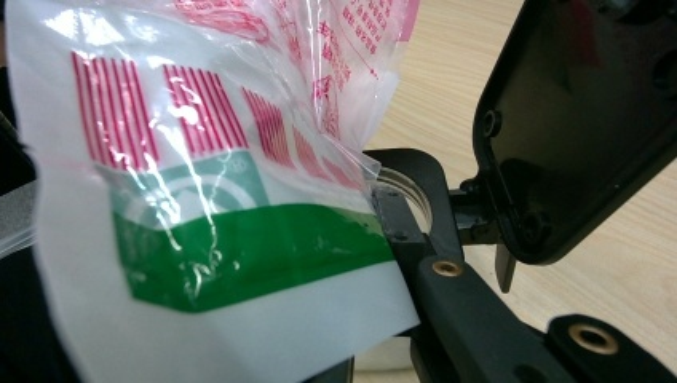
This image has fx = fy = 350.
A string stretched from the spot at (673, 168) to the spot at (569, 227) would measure 224 millimetres.
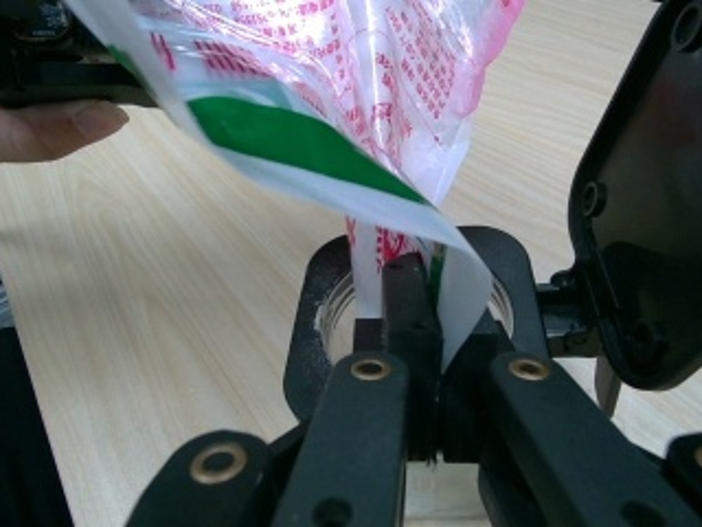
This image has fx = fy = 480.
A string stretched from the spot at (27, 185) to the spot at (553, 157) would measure 394 millimetres.
